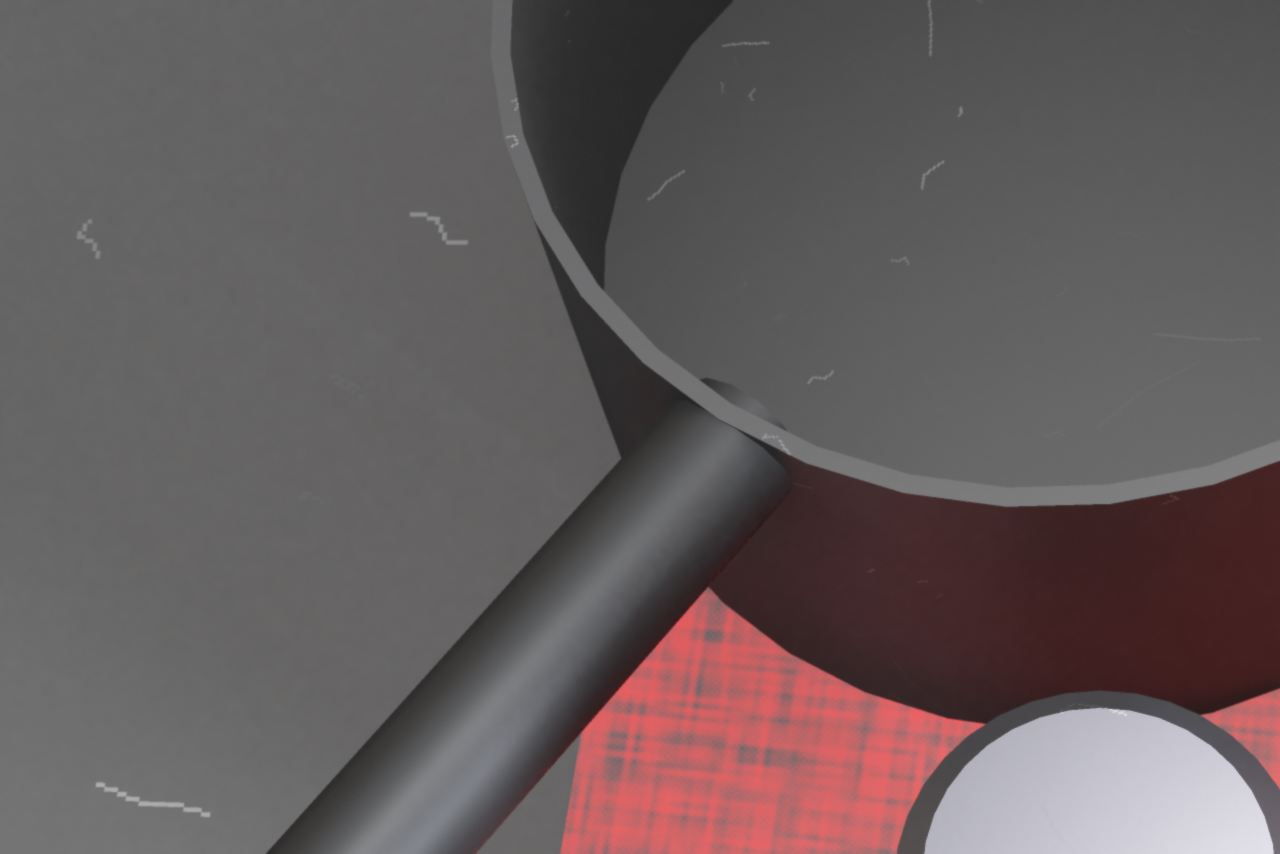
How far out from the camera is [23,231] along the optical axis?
793mm

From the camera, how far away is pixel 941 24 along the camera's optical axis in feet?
2.569

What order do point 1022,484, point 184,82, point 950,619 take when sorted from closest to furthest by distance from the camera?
1. point 950,619
2. point 1022,484
3. point 184,82

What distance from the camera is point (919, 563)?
67.1 cm

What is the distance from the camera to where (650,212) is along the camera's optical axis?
0.774 metres

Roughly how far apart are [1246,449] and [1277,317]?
0.025 meters

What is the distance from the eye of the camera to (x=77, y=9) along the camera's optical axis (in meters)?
0.811

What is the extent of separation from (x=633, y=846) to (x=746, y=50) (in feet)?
0.478

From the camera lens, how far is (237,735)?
74.7 centimetres

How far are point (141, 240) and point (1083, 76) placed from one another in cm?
16.6

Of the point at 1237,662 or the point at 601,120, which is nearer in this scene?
the point at 1237,662

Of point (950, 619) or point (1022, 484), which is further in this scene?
point (1022, 484)

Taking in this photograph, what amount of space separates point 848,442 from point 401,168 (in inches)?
3.84

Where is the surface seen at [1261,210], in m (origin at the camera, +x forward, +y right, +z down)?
(0.760, 0.105, -0.036)

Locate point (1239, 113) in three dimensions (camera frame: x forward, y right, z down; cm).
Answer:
(76.9, 10.2, -5.3)

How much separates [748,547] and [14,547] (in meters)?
0.138

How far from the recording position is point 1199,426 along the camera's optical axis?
0.745 meters

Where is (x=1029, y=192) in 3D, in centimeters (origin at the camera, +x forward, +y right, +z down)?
(76.7, 6.6, -4.0)

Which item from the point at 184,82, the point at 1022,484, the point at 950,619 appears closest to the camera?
the point at 950,619

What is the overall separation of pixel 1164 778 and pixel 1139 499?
0.228ft

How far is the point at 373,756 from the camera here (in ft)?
2.055

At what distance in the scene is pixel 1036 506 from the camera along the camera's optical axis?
643mm
